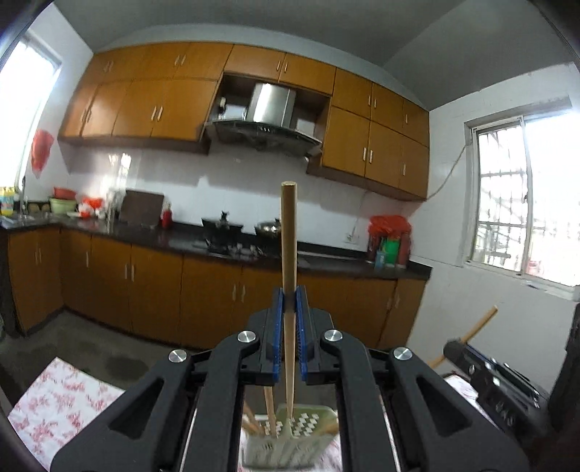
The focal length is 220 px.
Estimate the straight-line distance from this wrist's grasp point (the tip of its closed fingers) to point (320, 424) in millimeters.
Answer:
285

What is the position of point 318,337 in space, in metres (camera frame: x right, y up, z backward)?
(0.011, -0.038, -0.078)

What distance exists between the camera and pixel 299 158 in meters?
1.931

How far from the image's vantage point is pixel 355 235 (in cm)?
210.0

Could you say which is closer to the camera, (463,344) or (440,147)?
(463,344)

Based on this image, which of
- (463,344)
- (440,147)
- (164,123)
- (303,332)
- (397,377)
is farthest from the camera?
(440,147)

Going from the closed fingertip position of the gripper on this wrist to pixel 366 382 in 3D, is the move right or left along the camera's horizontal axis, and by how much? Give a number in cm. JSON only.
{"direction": "right", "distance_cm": 2.2}

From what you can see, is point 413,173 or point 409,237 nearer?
point 413,173

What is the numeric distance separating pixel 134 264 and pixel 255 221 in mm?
1050

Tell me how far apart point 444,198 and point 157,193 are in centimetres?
250.7

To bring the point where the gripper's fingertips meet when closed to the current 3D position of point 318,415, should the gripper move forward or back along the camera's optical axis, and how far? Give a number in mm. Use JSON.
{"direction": "forward", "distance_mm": 132}

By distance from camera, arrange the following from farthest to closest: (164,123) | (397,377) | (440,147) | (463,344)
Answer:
(440,147) → (164,123) → (463,344) → (397,377)

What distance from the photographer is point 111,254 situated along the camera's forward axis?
113.9 cm

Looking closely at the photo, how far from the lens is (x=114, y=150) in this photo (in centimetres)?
155.8

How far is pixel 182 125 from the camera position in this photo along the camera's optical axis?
134.6cm

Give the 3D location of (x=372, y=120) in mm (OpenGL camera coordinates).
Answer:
(708, 984, -1643)

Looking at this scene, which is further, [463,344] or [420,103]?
[420,103]

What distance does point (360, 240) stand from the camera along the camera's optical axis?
2118 millimetres

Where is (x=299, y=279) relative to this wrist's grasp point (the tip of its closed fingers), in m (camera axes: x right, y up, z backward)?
(0.064, -0.245, -1.296)

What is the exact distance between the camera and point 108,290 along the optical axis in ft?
3.766

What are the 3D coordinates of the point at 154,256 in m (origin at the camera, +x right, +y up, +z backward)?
(-0.838, -0.130, -1.214)

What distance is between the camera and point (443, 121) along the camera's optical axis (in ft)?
5.194

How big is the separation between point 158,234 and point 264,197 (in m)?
0.929

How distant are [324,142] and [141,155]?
163.0 cm

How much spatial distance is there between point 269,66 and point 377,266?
1.922m

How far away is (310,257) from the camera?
1756 mm

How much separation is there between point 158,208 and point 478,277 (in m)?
2.577
